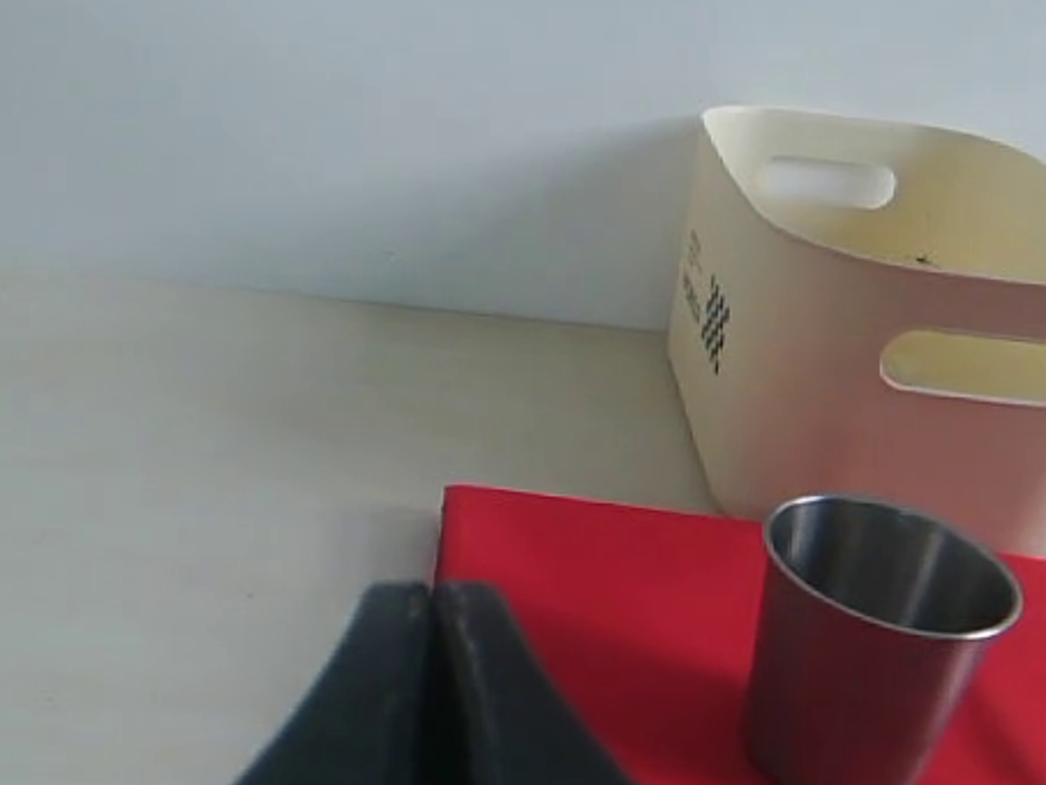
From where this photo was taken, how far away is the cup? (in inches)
~12.8 inches
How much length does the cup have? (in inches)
~3.9 inches
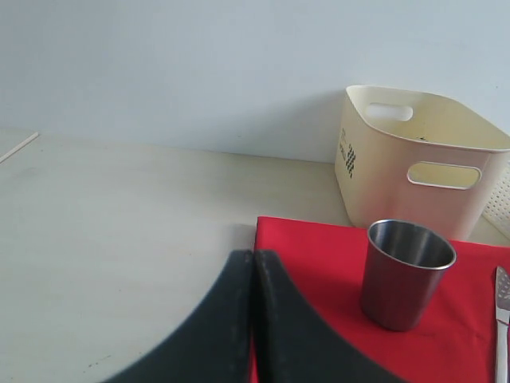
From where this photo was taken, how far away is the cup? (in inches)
~12.8 inches
